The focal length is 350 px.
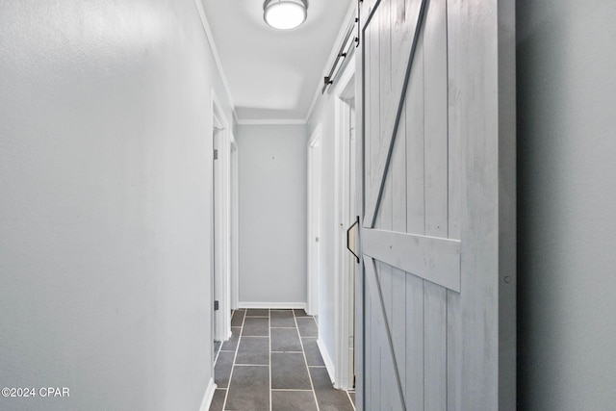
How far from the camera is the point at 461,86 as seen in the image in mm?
728

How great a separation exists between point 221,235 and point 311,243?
51.9 inches

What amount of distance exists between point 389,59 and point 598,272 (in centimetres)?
85

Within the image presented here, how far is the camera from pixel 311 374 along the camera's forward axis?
276 cm

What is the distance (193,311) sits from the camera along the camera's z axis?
1986mm

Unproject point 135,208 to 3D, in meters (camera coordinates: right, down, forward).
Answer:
(-0.54, 0.01, 1.09)

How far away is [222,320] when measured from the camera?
3.42 metres

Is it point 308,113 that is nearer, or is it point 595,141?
point 595,141

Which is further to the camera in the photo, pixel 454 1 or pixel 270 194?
pixel 270 194

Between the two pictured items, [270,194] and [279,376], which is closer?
[279,376]

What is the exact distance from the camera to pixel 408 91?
1000 millimetres

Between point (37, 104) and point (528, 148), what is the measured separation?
0.91 meters

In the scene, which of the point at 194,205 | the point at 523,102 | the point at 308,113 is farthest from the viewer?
the point at 308,113

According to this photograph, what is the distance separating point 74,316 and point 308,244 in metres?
3.78

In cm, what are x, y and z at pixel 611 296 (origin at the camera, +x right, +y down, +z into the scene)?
(43, 13, 49)

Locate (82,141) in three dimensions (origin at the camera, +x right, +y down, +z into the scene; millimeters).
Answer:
(-503, -142, 782)

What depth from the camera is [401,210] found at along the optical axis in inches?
41.2

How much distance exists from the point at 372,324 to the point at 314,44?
203cm

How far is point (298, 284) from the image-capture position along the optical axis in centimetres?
466

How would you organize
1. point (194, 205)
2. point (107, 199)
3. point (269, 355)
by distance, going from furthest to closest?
point (269, 355), point (194, 205), point (107, 199)

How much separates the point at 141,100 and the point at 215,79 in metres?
1.66

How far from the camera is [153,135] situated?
1.27 meters

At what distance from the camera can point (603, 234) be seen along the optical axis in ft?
1.66
